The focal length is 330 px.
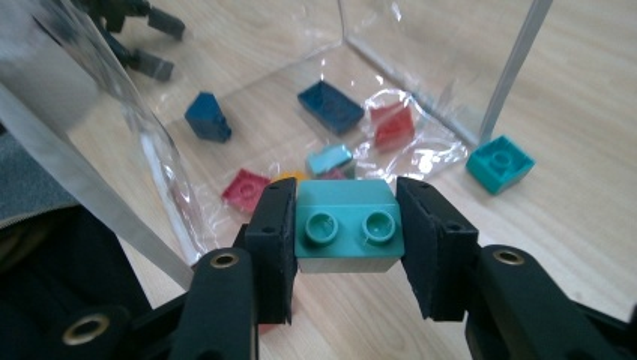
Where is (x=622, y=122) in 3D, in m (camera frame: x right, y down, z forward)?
(0.250, -0.048, 0.266)

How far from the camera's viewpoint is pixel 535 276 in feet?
0.202

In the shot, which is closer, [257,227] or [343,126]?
[257,227]

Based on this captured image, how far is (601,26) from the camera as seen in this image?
1.074 feet

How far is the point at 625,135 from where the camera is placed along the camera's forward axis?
260mm

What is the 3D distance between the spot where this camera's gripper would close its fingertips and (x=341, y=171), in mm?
130

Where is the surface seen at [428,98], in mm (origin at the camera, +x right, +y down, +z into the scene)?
(104, -77, 305)

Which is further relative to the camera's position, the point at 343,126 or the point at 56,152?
the point at 343,126

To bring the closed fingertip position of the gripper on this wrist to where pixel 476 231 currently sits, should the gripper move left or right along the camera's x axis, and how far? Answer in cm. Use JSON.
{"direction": "right", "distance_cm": 2.6}

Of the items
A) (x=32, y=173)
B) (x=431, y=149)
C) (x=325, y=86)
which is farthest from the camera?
(x=32, y=173)

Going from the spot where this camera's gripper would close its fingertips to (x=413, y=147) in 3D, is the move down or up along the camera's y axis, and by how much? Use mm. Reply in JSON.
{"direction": "up", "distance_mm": 34}

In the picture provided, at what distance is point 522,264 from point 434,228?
0.018 metres

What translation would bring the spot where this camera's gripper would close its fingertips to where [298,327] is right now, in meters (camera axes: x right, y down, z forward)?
(-0.022, 0.091, 0.102)

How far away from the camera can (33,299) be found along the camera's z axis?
304mm

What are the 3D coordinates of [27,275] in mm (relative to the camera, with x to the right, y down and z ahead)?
(-290, 95, 325)

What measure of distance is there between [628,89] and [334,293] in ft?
1.014

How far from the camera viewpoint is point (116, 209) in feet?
0.428

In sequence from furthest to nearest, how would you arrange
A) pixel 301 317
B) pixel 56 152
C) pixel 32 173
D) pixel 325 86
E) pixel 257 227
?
pixel 32 173, pixel 325 86, pixel 301 317, pixel 56 152, pixel 257 227

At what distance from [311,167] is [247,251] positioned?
172 millimetres

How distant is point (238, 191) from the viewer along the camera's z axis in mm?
263

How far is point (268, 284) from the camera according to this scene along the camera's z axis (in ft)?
0.245

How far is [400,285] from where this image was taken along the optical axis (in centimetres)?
22.1

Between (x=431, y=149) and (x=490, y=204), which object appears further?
(x=431, y=149)

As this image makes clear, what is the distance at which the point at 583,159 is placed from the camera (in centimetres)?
25.3

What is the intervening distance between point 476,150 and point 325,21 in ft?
0.818

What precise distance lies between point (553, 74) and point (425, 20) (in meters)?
0.144

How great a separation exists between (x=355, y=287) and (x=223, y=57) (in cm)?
29.8
